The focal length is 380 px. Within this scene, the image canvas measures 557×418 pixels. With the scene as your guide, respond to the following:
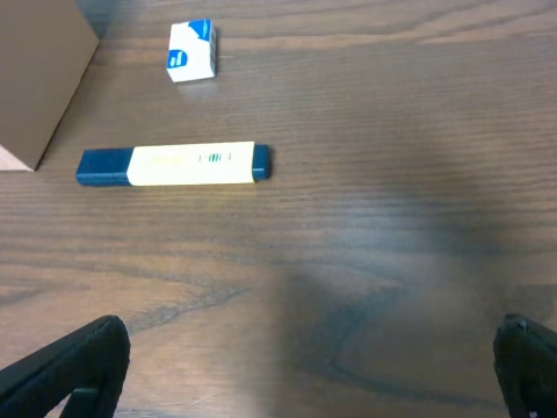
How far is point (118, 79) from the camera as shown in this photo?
297 mm

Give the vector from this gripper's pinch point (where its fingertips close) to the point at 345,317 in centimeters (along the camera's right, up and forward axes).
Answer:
(2.5, -1.8, 8.5)

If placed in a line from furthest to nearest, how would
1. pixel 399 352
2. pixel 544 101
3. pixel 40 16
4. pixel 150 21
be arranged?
pixel 150 21
pixel 40 16
pixel 544 101
pixel 399 352

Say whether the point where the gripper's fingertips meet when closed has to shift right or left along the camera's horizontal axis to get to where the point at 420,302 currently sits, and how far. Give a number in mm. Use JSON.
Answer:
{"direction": "right", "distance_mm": 61}

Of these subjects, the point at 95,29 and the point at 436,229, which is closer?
the point at 436,229

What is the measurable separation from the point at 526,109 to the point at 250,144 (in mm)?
171

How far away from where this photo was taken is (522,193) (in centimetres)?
19.3

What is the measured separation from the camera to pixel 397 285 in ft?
0.599

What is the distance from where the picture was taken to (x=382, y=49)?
26.5cm

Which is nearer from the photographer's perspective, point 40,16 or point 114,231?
point 114,231

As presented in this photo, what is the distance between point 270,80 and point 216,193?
9.6 cm

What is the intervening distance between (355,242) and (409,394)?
0.248ft

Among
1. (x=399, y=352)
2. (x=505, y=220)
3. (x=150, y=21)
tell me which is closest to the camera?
(x=399, y=352)

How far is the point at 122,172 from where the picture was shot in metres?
0.230

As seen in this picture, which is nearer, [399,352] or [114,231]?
[399,352]

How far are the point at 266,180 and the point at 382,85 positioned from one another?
10.4cm

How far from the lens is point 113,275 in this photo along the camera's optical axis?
0.702 feet

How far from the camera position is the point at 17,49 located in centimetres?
24.9

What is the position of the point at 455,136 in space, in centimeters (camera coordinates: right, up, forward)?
(10.7, 4.4, 21.8)

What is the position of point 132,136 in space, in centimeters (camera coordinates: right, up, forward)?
(-9.8, 4.9, 26.4)

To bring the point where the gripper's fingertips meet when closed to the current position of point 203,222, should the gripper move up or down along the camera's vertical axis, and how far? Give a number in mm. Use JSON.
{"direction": "up", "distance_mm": 27}

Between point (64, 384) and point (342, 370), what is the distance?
123mm

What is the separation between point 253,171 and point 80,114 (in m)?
0.153

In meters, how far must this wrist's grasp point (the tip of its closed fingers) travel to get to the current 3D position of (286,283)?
0.099

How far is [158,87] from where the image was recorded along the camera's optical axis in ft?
0.935

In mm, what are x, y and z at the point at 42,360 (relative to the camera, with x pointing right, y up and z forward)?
(-43, -28, 73)

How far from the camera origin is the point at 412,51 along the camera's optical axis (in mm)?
259
